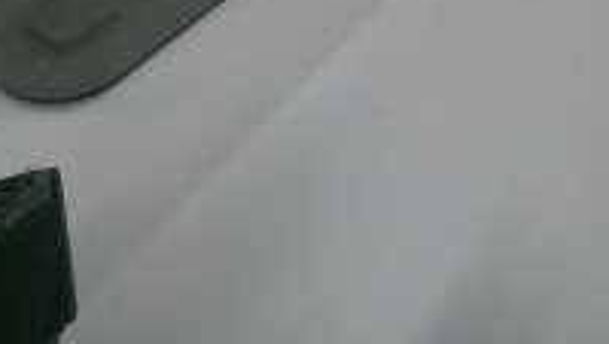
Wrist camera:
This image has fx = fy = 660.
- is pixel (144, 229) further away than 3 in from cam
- yes
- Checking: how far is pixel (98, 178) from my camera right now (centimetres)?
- 17.3 cm
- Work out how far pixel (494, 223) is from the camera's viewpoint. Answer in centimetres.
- 17.3 cm
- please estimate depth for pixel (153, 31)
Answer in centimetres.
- 20.0 cm
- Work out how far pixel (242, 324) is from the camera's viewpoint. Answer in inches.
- 6.0 in
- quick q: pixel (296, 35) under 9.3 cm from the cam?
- no
